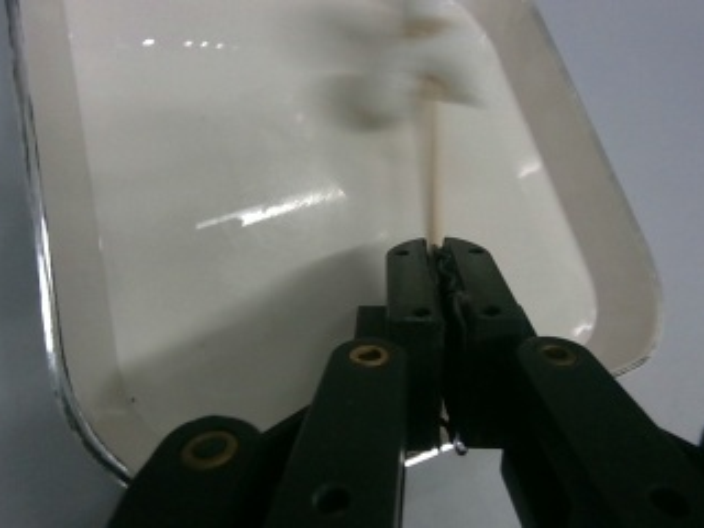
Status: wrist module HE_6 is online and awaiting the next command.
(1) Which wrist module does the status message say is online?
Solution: Module HE_6
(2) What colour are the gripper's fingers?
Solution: The gripper's fingers are black.
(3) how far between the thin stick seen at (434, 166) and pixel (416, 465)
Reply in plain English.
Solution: Around 3.2 inches.
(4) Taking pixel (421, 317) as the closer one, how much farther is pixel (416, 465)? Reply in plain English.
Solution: 0.9 inches farther.
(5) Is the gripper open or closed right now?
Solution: The gripper is closed, with its tips pinched together.
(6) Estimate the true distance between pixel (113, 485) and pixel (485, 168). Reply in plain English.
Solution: Around 4.9 inches, point to point.
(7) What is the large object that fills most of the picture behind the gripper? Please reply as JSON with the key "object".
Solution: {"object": "white tray"}
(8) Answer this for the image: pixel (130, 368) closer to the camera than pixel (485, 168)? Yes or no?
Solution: yes
